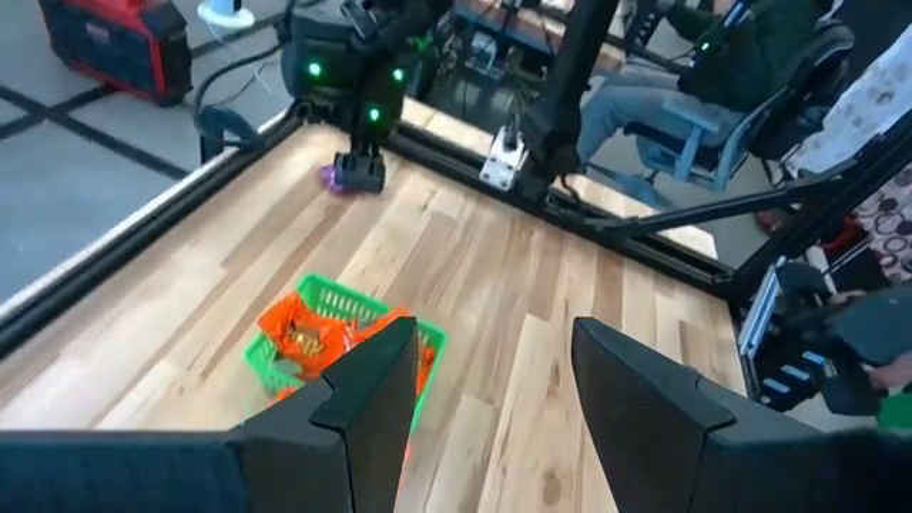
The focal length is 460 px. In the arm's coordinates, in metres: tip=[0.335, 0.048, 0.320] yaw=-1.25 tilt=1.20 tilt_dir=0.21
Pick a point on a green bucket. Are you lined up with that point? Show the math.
Green bucket: pixel (337, 301)
Going straight down, the gripper lands: below the image
Error right in the image ~ -0.057 m
Error up in the image ~ 0.243 m
Image right, in the arm's axes = (cos(yaw), sin(yaw)) = (cos(-1.25), sin(-1.25)) = (0.315, -0.949)
Image up, in the arm's axes = (-sin(yaw), cos(yaw)) = (0.949, 0.315)
Move = error right * image right + error up * image up = -0.057 * (0.315, -0.949) + 0.243 * (0.949, 0.315) = (0.213, 0.131) m
New position = tip + move = (0.335, 0.048) + (0.213, 0.131) = (0.548, 0.179) m
Distance to move = sqrt(0.213**2 + 0.131**2) = 0.250 m
Lined up (within 0.02 m)? 0.250 >= 0.02, so no
